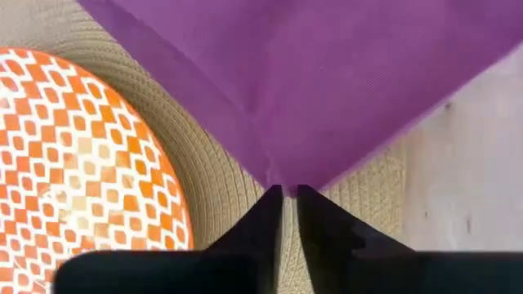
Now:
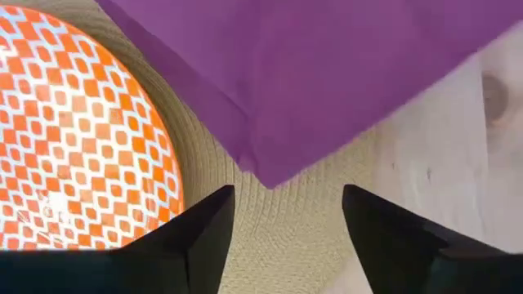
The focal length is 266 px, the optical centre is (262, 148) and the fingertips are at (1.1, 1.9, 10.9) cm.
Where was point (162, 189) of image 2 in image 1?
[169, 238]
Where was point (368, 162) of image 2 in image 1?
[398, 202]
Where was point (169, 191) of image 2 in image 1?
[177, 240]
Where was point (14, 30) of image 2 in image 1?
[21, 73]
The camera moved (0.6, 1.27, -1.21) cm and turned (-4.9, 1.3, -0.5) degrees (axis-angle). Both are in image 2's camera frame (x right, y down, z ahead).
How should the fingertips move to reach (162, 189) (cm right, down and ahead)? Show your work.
Match in image 1: (169, 238)
Lens distortion: small
With the camera's turn undone = (169, 238) rotated by (4.9, -1.3, 0.5) degrees = (164, 213)
Shift in y = 213 − 189 = 24 px
Pixels from centre = 213 − 148 = 65 px
Depth = (focal length × move down − pixels from centre × move ahead) ÷ shift = (266 × 1.27 − 65 × (-1.21)) ÷ 24 = (337.82 − (-78.65)) ÷ 24 = 416.47 ÷ 24 = 17.4 cm
Right of the camera = (x − centre x) × depth ÷ focal length = (162 − 262) × 17.4 ÷ 266 = -6.5 cm
Down from the camera = (y − centre y) × depth ÷ focal length = (189 − 148) × 17.4 ÷ 266 = 2.7 cm
From the fingertips = (right, down, depth) − fingertips = (-6.5, 2.7, 17.4) − (1.1, 1.9, 10.9) = (-7.6, 0.8, 6.5) cm
Would closing now pinch that exact spot? no
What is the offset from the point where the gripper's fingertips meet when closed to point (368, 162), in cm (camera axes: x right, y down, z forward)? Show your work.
Match in image 1: (398, 202)
Lens distortion: small
With the camera's turn undone = (398, 202) rotated by (4.9, -1.3, 0.5) degrees = (388, 179)
Shift in x = 388 − 368 = 20 px
Pixels from centre = 388 − 262 = 126 px
Depth = (focal length × move right − pixels from centre × move ahead) ÷ shift = (266 × 0.6 − 126 × (-1.21)) ÷ 20 = (159.6 − (-152.46)) ÷ 20 = 312.06 ÷ 20 = 15.6 cm
Right of the camera = (x − centre x) × depth ÷ focal length = (368 − 262) × 15.6 ÷ 266 = 6.2 cm
Down from the camera = (y − centre y) × depth ÷ focal length = (162 − 148) × 15.6 ÷ 266 = 0.8 cm
From the fingertips = (right, down, depth) − fingertips = (6.2, 0.8, 15.6) − (1.1, 1.9, 10.9) = (5.1, -1.1, 4.7) cm
Would closing now pinch that exact spot? no
